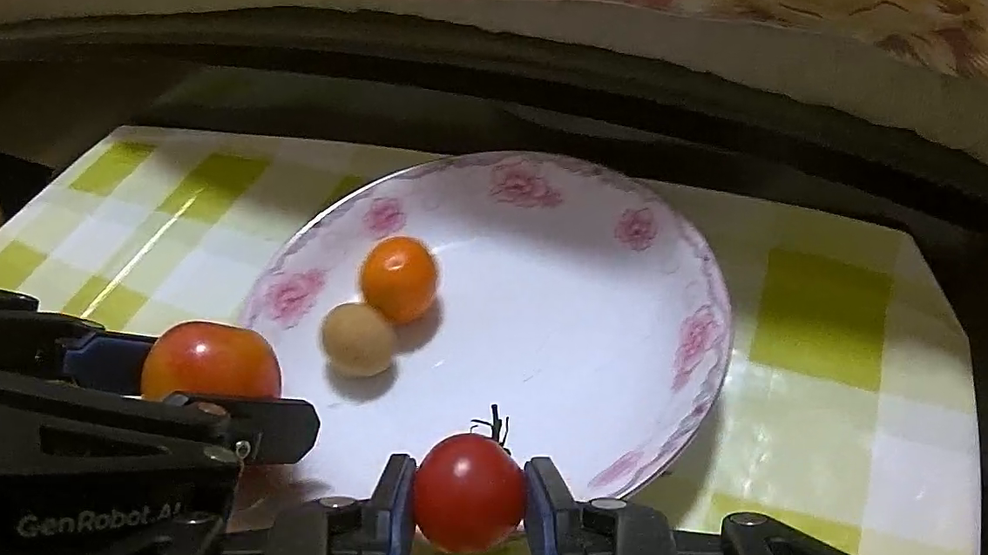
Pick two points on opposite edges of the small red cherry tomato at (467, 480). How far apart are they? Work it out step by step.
Actual size ≈ 2.6 cm
Edge pixels: (440, 441), (507, 538)
Size in pixels = √((507 − 440)² + (538 − 441)²) = 118 px
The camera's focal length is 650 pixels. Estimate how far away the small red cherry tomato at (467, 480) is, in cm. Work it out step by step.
Distance from the camera = focal length × actual size / size in pixels = 650 × 2.6 / 118 = 14.3 cm
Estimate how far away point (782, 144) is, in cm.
24.9
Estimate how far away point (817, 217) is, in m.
0.25
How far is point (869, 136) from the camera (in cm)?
22.6
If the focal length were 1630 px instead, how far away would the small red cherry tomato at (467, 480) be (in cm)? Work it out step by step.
Distance from the camera = focal length × actual size / size in pixels = 1630 × 2.6 / 118 = 35.9 cm
